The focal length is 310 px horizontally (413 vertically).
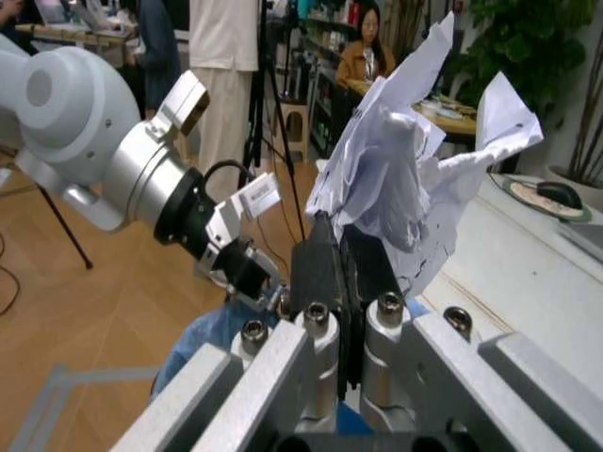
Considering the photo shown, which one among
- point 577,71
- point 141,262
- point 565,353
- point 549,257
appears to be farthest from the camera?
point 577,71

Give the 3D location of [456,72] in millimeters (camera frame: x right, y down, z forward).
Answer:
(1461, -1072, 2841)

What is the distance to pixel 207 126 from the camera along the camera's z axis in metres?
1.338

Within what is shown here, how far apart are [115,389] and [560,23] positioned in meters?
3.049

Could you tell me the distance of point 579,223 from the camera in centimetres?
72.4

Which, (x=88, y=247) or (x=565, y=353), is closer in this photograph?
(x=565, y=353)

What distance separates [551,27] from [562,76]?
1.681 feet

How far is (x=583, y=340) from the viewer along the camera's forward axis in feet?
1.471

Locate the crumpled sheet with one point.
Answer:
[414,179]

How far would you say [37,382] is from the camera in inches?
41.06

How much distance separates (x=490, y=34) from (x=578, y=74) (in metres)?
0.688

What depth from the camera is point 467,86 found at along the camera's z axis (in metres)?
2.729

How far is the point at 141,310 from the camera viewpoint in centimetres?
134.7

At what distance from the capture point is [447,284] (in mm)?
508

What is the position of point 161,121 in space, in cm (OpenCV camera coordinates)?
(-13.9, -7.9, 30.5)

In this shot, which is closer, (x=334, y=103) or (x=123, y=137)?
(x=123, y=137)

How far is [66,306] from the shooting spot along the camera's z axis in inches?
51.19

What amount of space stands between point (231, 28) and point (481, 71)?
2.246 m
